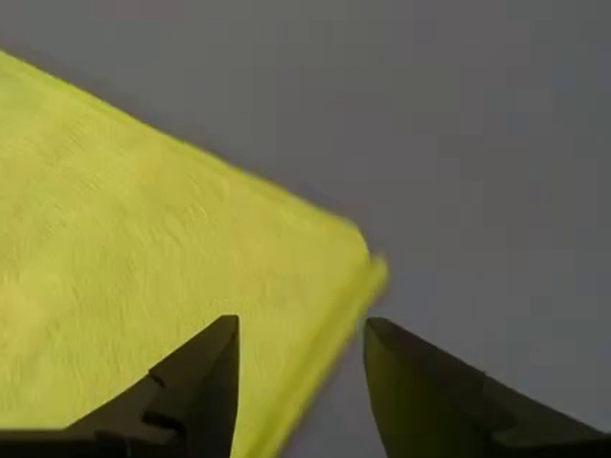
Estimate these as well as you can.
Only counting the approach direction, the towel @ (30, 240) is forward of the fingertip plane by 12 centimeters.
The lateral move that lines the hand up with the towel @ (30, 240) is 12 centimeters left.
